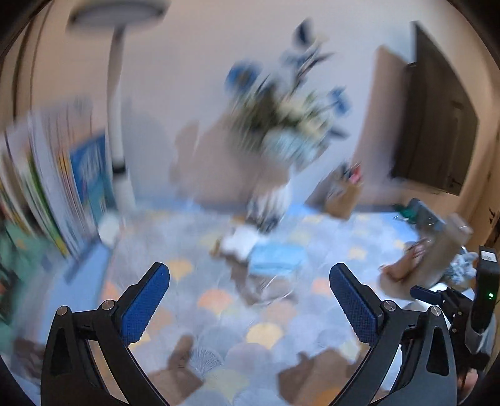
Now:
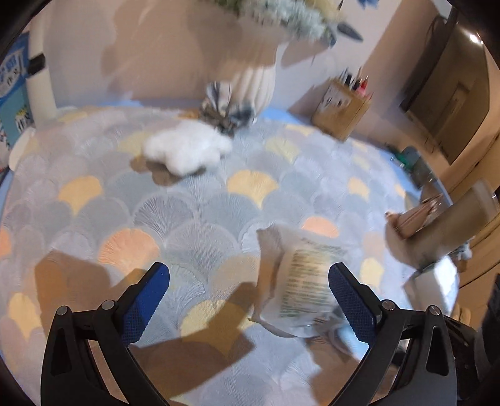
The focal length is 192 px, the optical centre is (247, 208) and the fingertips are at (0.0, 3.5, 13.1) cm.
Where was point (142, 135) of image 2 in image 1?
[212, 234]
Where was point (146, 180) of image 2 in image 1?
[221, 264]
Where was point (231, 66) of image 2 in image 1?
[262, 186]
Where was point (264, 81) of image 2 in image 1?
[284, 195]
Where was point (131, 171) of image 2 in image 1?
[211, 258]
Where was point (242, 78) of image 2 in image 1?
[270, 195]
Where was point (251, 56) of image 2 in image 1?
[274, 177]
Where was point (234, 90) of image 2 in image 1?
[266, 204]
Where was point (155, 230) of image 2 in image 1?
[231, 290]
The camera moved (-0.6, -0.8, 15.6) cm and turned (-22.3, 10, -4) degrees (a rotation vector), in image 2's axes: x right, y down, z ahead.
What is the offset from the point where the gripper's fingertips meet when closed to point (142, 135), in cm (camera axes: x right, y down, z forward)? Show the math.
Match in image 1: (212, 234)
Lens distortion: too large to triangulate
Estimated depth: about 20.4 cm
Right of the camera: about -13.4 cm
Down from the camera: about -9.3 cm
Offset = (right, down, depth) - fingertips = (-13.4, -9.3, 20.4) - (0.0, 3.5, 13.1) = (-13.4, -12.8, 7.3) cm
Between the fingers? no
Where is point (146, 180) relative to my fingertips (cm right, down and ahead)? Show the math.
Match in image 1: (221, 264)
Lens distortion: too large to triangulate
Estimated depth: about 17.2 cm
Right of the camera: about -10.2 cm
Down from the camera: about -2.8 cm
Offset = (right, down, depth) - fingertips = (-10.2, -2.8, 17.2) - (0.0, 3.5, 13.1) = (-10.2, -6.3, 4.1) cm
Between the fingers? no
